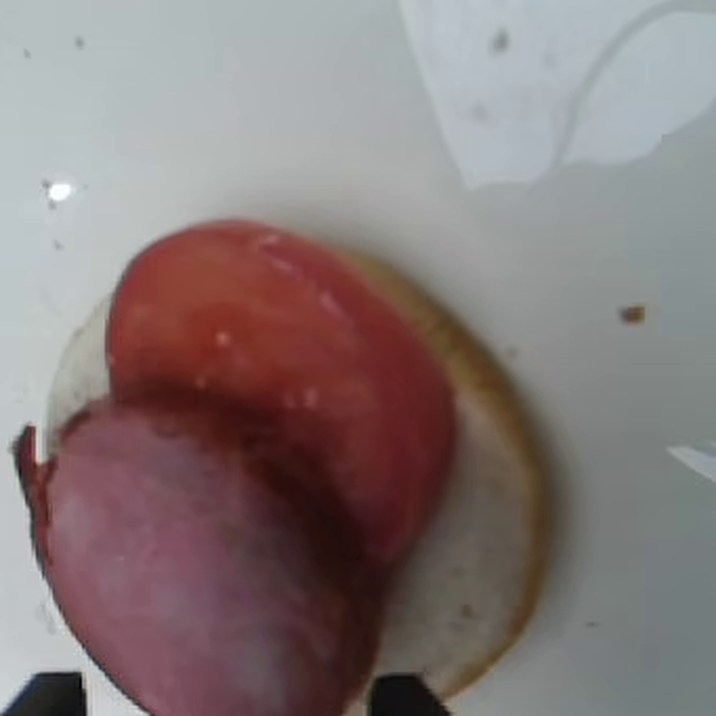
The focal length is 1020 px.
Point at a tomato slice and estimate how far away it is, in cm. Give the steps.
Position in the image: (240, 313)
Edge pixels: (131, 266), (447, 465)
Apparent size = √((447 − 131)² + (465 − 266)²) = 373 px
Real size ≈ 5.2 cm
Distance from the camera = focal length × real size ÷ apparent size = 1020 × 5.2 ÷ 373 = 14.2 cm
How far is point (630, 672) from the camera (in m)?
0.163
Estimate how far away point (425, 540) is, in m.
0.153
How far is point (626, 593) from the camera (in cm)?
15.7
